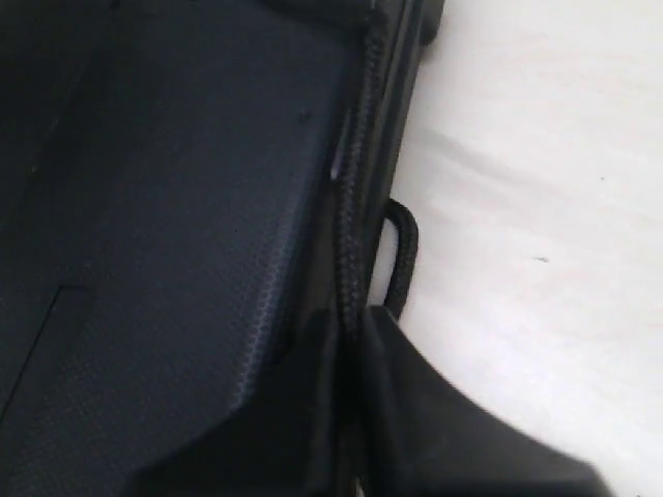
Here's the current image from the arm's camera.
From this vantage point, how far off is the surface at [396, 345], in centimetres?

9.6 centimetres

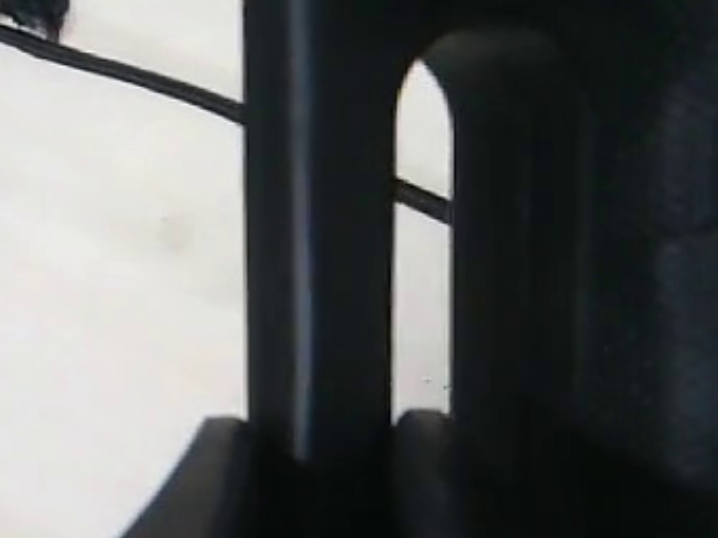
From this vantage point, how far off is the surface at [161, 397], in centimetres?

38.6 centimetres

